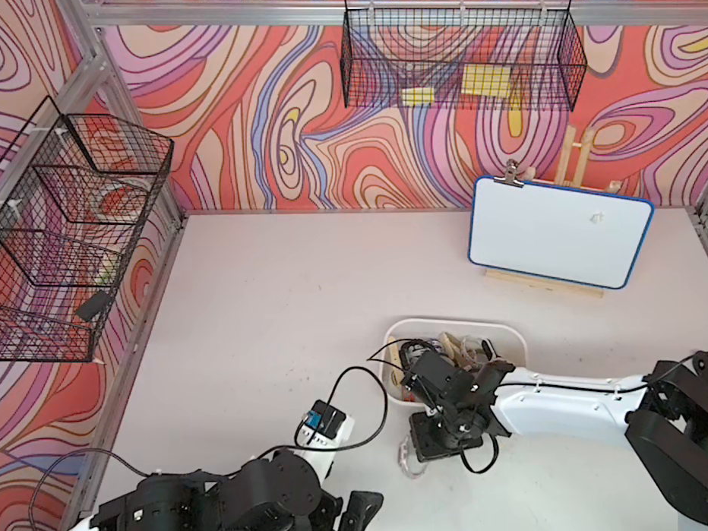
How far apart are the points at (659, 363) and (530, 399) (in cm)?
14.1
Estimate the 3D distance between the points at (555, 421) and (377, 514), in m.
0.24
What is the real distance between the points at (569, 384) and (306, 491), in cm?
28.4
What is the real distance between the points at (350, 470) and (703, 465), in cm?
57.0
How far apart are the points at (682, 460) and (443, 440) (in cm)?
36.2
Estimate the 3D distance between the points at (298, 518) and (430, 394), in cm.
28.1
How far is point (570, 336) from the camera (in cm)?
102.5
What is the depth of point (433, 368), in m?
0.72
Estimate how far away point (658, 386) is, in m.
0.53
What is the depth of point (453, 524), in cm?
82.4
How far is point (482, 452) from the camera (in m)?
0.89
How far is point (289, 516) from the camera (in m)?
0.47
